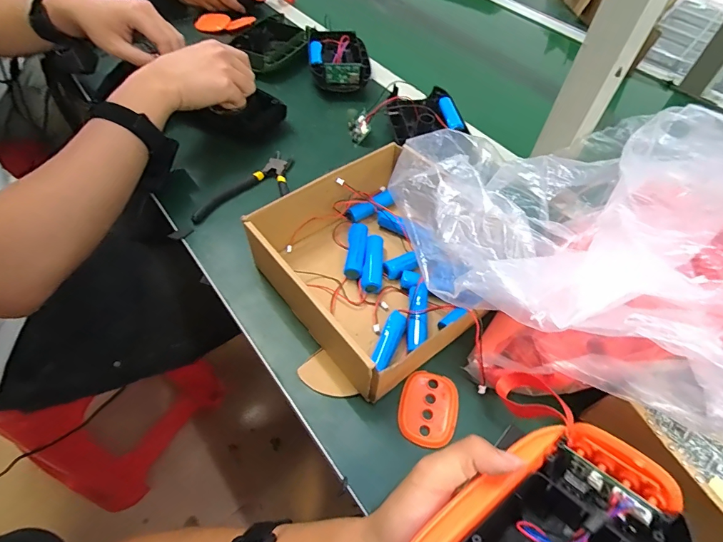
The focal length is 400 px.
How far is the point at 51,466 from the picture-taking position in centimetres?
84.0

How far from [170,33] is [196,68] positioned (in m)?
0.156

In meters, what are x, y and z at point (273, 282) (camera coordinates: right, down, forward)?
(-0.092, 0.012, 0.426)

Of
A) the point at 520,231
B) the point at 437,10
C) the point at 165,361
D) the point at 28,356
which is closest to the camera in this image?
the point at 520,231

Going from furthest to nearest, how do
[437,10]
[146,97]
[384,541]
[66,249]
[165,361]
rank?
[437,10]
[165,361]
[146,97]
[66,249]
[384,541]

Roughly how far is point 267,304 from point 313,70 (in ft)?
1.358

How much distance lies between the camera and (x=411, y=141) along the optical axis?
18.21 inches

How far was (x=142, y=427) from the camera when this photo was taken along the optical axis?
1026 millimetres

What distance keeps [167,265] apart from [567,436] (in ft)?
1.703

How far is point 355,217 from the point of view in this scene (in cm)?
46.8

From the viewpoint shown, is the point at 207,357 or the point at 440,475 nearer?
the point at 440,475

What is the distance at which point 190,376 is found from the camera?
1056 mm

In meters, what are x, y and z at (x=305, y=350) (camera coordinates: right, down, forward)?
(-0.053, 0.075, 0.380)

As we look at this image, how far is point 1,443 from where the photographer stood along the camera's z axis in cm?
94.7

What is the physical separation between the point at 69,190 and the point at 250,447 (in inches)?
35.39

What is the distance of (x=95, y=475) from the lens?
91.3 centimetres

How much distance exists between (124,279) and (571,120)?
1.925 feet

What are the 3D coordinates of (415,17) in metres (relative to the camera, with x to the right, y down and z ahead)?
(0.145, -0.688, 1.097)

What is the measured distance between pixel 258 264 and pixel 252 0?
2.155 feet

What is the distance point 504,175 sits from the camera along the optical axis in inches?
16.74

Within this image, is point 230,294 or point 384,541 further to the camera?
point 230,294

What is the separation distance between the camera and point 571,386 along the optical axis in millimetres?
339

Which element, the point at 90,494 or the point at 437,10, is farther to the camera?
the point at 437,10
